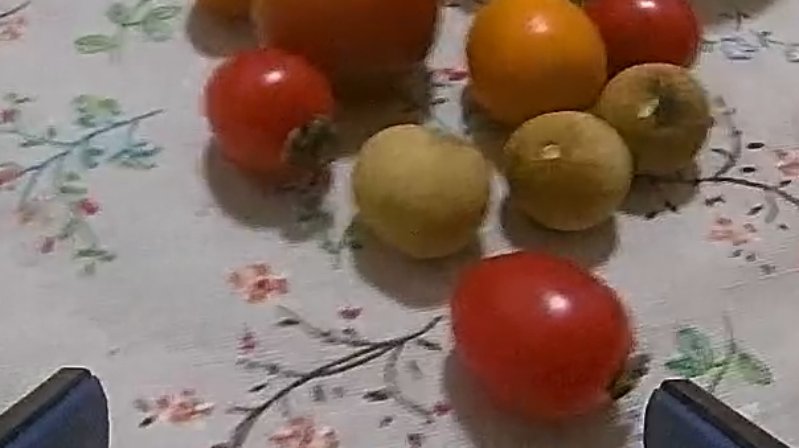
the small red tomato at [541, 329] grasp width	3.2 centimetres.
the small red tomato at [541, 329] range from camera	17.1 centimetres.
